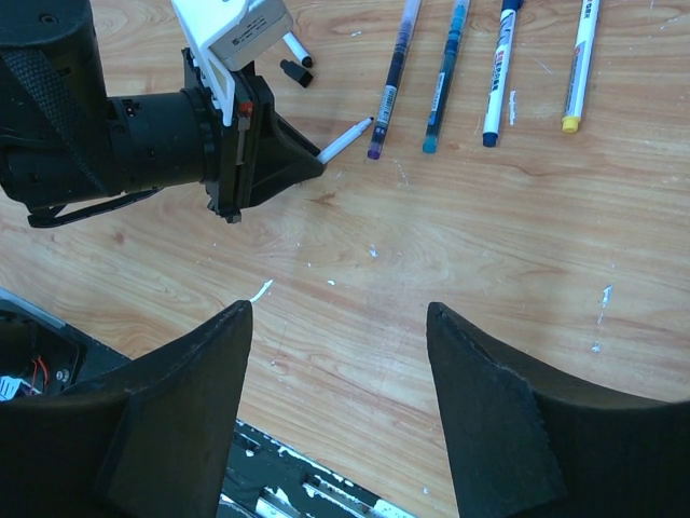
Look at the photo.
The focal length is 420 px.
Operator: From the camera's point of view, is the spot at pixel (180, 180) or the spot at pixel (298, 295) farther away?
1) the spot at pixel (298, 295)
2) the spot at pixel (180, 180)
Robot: 1) the spot at pixel (298, 295)
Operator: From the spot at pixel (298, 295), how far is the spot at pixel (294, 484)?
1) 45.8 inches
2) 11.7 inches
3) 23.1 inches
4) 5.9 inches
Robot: 4) 5.9 inches
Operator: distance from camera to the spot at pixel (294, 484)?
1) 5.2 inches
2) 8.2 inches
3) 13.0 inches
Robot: 3) 13.0 inches
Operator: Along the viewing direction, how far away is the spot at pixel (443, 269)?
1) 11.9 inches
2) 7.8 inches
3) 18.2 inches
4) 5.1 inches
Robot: 1) 11.9 inches
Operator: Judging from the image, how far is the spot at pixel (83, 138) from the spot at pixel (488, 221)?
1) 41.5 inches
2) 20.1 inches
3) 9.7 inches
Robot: 3) 9.7 inches
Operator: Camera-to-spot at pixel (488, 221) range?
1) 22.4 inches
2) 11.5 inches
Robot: 2) 11.5 inches
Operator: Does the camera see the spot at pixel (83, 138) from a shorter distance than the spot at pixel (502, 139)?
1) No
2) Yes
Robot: 2) Yes
